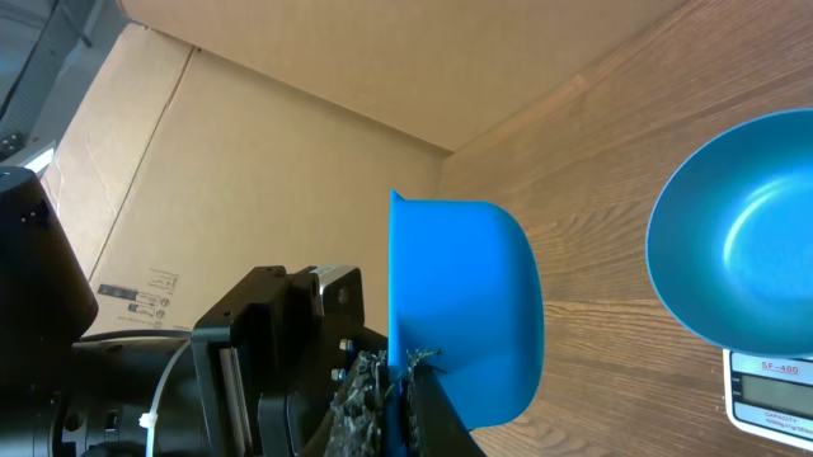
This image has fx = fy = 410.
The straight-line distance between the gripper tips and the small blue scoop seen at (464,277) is 31 mm.
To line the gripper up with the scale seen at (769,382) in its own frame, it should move 281 mm to the right and 169 mm down.
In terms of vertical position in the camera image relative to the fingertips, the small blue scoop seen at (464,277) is further up.
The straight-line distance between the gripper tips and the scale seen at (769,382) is 368 mm.
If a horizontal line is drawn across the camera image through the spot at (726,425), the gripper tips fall above it.
